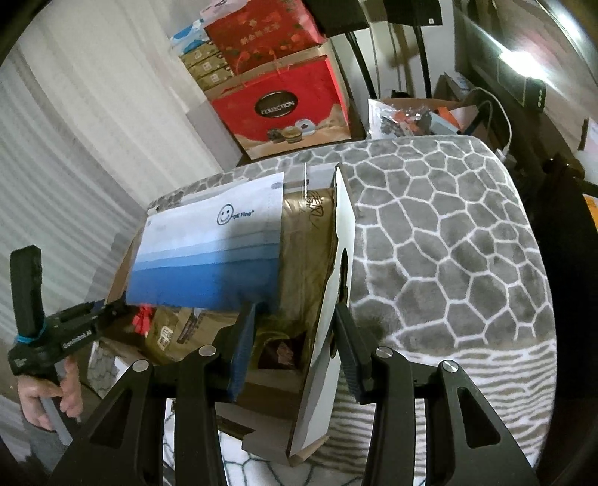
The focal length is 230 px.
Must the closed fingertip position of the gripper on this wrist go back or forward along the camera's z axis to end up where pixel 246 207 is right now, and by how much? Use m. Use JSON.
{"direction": "forward", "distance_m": 0.022}

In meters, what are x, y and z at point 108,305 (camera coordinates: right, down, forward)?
(-0.191, 0.059, 0.175)

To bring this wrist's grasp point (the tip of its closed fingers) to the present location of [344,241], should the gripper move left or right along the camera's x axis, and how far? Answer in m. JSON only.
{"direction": "right", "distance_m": 0.030}

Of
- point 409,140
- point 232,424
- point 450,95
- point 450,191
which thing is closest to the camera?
point 232,424

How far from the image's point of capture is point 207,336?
0.121 m

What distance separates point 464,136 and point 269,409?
1.075 ft

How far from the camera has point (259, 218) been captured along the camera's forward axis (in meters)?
0.141

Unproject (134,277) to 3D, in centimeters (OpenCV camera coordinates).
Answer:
(-14.9, 2.8, 17.7)

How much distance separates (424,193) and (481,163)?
3.57 inches

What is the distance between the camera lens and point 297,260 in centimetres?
12.2

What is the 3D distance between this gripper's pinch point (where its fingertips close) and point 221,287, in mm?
46

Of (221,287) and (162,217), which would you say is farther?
(162,217)

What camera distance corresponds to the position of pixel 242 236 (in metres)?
0.141

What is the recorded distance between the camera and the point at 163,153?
1.507 feet

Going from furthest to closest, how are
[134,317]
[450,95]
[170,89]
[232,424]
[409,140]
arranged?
[450,95], [170,89], [409,140], [134,317], [232,424]

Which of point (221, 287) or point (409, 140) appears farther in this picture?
point (409, 140)

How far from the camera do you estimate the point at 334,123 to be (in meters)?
0.531

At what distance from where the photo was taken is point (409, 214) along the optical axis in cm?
17.9

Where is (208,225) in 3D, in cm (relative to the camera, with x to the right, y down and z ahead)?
(-6.4, -1.7, 16.3)

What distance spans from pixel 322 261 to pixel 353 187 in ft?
0.422

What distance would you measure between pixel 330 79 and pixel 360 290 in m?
0.493

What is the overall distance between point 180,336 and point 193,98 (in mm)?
688

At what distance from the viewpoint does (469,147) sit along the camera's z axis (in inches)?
7.46

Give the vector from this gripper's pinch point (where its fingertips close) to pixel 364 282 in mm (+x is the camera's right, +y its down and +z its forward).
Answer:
(51, -11, 35)

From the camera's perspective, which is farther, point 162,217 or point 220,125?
point 220,125

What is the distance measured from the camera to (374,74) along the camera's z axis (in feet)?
2.005

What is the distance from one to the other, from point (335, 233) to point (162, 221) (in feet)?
0.552
